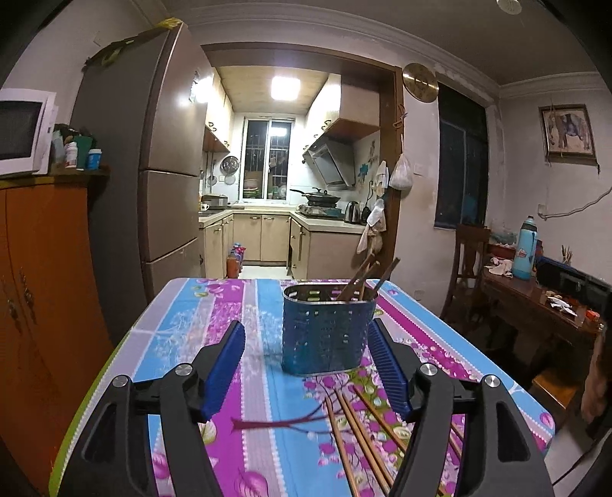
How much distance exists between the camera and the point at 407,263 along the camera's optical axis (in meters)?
1.678

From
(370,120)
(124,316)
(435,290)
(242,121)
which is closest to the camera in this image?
(124,316)

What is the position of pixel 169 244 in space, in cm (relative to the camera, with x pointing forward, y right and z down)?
(90.2, -58.8, -7.1)

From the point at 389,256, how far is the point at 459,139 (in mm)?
1323

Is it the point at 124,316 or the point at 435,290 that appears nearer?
the point at 124,316

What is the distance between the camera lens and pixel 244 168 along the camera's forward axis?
3.412 m

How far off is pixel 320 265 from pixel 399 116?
4.301ft

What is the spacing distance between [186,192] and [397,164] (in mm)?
1332

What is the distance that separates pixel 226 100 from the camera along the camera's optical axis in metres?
2.328

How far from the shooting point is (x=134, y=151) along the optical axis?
2.093 feet

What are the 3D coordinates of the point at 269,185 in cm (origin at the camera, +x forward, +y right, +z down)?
(358.3, -56.1, -119.3)

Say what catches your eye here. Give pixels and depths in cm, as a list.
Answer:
- tabletop (191, 325): 46.6 cm
- metal chopstick holder (325, 337): 34.6 cm

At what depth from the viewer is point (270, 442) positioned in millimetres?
230

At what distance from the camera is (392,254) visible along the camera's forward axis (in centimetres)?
162.8

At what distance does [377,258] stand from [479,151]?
5.141 ft

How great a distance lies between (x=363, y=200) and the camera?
6.897 ft

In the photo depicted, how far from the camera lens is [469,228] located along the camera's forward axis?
65.95 inches

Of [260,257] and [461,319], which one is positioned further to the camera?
[260,257]
